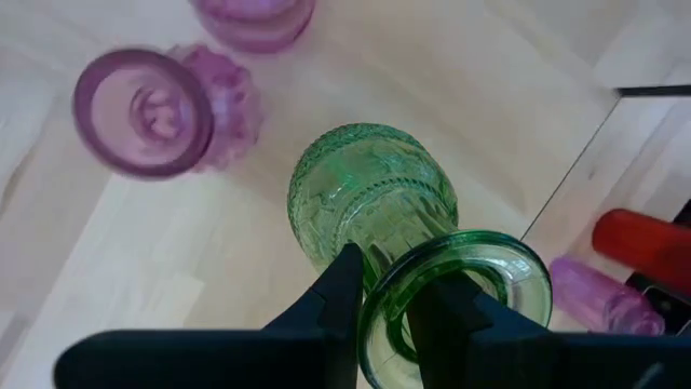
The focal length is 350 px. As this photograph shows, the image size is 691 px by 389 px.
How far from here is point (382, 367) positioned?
0.092m

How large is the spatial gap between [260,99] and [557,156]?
0.216 m

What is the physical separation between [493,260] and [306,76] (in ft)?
0.538

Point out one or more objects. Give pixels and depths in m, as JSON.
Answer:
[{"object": "green vase", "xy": [371, 189], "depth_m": 0.127}]

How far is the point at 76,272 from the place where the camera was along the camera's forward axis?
25.5cm

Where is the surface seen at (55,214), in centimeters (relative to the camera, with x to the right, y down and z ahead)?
(-20.6, 1.2, 24.3)

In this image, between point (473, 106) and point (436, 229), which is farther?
point (473, 106)

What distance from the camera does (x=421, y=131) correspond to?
0.234m

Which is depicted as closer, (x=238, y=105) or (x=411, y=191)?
(x=411, y=191)

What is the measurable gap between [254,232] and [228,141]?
0.443ft

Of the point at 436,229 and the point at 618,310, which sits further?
the point at 618,310

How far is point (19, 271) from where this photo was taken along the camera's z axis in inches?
9.74

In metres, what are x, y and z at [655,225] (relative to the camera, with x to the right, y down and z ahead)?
(0.268, 0.024, 0.301)

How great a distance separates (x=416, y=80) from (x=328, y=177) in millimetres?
118

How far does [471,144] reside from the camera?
0.243 meters

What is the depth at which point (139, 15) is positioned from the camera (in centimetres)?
18.6

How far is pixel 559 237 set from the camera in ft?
1.094

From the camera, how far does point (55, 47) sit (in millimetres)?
183
